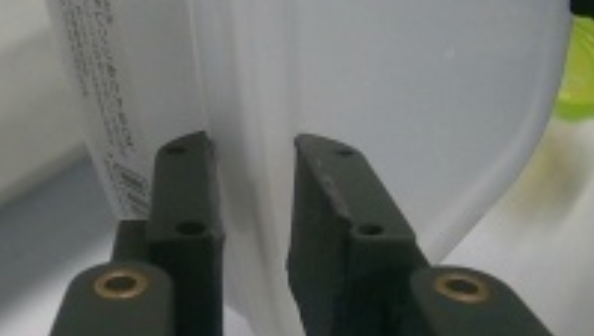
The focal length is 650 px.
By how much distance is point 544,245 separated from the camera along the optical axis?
36.9 centimetres

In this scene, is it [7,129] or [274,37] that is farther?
[7,129]

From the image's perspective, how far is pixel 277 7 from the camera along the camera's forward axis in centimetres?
10.9

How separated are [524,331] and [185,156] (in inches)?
2.22

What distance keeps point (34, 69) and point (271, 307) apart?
0.732ft

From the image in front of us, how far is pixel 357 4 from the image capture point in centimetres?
14.0

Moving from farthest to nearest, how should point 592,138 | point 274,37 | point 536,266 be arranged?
1. point 592,138
2. point 536,266
3. point 274,37

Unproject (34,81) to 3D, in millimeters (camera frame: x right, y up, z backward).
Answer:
(-127, 42, -301)

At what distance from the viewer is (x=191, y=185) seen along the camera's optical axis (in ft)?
0.31

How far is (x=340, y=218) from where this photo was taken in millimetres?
86

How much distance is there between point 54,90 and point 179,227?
246 mm

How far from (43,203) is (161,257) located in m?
0.22

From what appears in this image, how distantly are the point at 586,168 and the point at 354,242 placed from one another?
1.259ft

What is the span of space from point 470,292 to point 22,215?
23.9cm

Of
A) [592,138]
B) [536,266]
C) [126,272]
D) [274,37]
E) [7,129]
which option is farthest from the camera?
[592,138]

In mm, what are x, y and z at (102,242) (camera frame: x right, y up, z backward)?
(-86, -33, -275)

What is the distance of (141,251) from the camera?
0.278 feet

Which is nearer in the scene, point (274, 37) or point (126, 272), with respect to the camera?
point (126, 272)

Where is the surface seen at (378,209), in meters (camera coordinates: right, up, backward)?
(0.011, -0.006, -0.089)

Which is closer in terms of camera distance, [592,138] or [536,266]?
[536,266]

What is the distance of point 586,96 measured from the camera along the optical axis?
0.35m

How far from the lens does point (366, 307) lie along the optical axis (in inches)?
3.28

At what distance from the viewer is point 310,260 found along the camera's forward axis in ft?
0.32
